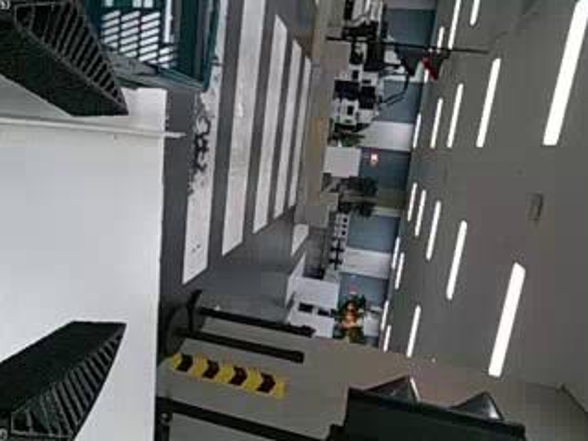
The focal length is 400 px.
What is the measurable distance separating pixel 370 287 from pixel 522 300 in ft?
33.456

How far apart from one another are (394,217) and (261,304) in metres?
9.316

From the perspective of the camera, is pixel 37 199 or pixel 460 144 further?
pixel 460 144

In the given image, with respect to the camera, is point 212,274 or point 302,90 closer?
point 212,274

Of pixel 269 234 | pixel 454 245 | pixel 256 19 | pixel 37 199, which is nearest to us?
pixel 37 199

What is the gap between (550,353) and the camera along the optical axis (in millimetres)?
3204

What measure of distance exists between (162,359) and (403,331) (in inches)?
336.14

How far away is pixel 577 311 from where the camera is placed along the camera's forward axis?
9.619 ft

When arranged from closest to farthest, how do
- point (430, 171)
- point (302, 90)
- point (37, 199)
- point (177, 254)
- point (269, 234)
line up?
point (37, 199) → point (177, 254) → point (269, 234) → point (302, 90) → point (430, 171)

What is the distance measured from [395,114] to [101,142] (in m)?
13.665

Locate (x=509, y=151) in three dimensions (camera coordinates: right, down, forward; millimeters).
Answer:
(2535, -814, 4837)

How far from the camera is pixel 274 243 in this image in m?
5.526

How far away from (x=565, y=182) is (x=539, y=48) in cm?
189.1

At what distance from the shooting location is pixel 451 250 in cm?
693.0

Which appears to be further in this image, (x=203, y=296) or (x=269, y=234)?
(x=269, y=234)

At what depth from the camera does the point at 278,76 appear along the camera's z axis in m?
4.344

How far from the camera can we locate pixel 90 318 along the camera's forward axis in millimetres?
563

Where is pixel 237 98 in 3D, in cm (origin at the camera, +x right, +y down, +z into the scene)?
(-45.7, -99.1, 319.9)

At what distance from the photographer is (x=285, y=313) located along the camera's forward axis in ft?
24.438

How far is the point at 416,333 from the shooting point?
28.442 ft

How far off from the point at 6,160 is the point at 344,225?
1381.3 cm

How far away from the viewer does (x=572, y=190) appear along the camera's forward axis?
3.268 meters

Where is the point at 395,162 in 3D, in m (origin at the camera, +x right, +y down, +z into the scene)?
(3.356, -1.925, 13.450)
